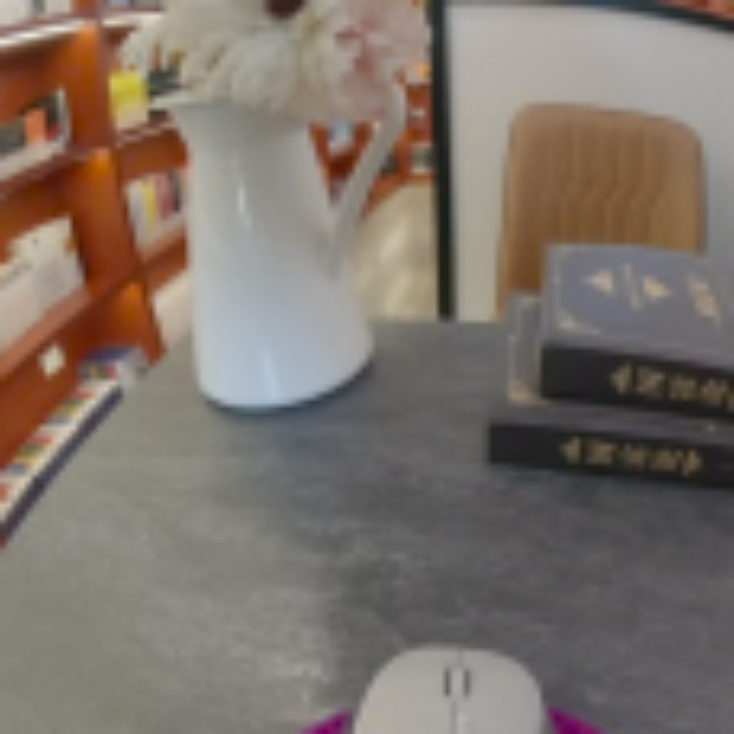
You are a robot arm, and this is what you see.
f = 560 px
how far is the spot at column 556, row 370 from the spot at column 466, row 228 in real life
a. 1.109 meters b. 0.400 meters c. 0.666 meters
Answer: a. 1.109 meters
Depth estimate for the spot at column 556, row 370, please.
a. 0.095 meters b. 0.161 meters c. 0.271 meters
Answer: c. 0.271 meters
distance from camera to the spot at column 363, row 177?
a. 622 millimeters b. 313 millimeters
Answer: b. 313 millimeters
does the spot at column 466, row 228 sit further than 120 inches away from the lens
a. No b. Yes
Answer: a. No
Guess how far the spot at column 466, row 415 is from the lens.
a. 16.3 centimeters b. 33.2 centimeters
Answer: b. 33.2 centimeters
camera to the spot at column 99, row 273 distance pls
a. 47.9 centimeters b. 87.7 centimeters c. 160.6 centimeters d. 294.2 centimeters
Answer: c. 160.6 centimeters
